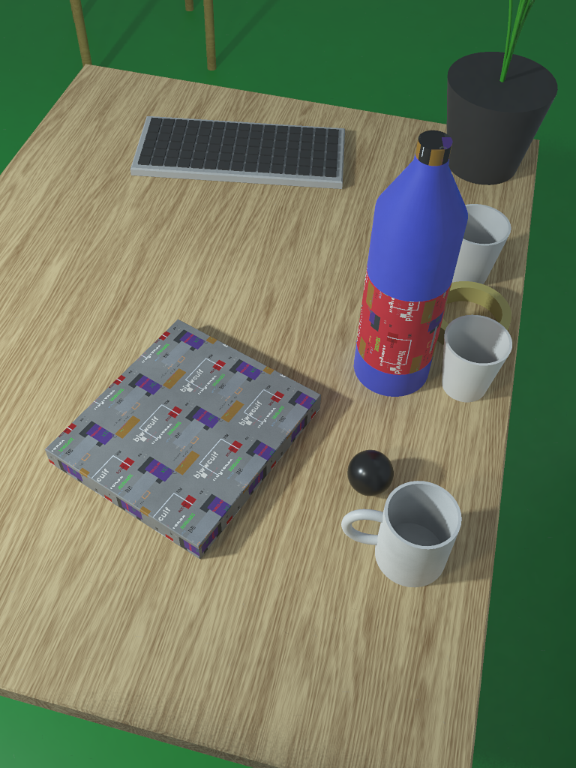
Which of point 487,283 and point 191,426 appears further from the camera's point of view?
point 487,283

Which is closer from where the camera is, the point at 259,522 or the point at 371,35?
the point at 259,522

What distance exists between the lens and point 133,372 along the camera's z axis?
90.2 cm

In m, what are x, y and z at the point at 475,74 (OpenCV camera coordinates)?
(0.255, -0.420, 1.100)

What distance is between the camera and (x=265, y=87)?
98.70 inches

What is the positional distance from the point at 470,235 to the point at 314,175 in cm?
24.7

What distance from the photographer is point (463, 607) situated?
769 millimetres

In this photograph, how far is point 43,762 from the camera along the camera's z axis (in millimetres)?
1299

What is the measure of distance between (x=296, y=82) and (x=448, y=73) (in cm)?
153.2

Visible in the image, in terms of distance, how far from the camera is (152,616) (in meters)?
0.757

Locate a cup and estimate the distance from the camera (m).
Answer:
(473,347), 0.925 m

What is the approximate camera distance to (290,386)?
0.895 metres

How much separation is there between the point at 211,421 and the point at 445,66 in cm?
212.3

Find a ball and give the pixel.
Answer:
(370, 472)

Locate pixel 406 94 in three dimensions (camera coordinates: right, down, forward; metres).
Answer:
(0.366, -0.891, 2.500)

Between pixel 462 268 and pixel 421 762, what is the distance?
1.878 ft

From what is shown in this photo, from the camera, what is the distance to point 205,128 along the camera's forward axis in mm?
1205

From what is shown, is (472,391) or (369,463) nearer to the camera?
(369,463)

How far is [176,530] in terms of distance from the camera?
78.2 centimetres
